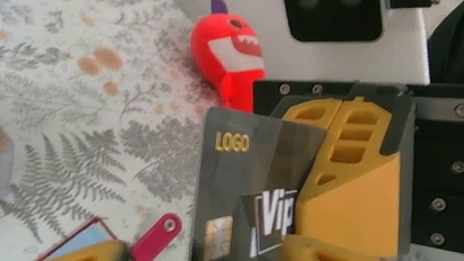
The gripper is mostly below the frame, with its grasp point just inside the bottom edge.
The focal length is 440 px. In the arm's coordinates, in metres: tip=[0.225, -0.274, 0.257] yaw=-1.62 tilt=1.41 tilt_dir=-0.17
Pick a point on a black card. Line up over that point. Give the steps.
Black card: pixel (233, 241)
Where the gripper would land: (203, 259)
Gap right in the picture ~ 0.006 m
Gap up in the picture ~ 0.006 m
Picture right, in the arm's axes = (cos(yaw), sin(yaw)) = (cos(-1.62), sin(-1.62)) = (-0.049, -0.999)
Picture up, in the arm's axes = (-sin(yaw), cos(yaw)) = (0.999, -0.049)
Move = gap right * picture right + gap up * picture up = 0.006 * (-0.049, -0.999) + 0.006 * (0.999, -0.049) = (0.006, -0.006) m
New position = tip + move = (0.225, -0.274) + (0.006, -0.006) = (0.231, -0.280) m
Length of the move = sqrt(0.006**2 + (-0.006)**2) = 0.008 m
Lined up before the move (within 0.02 m)? 0.008 < 0.02, so yes
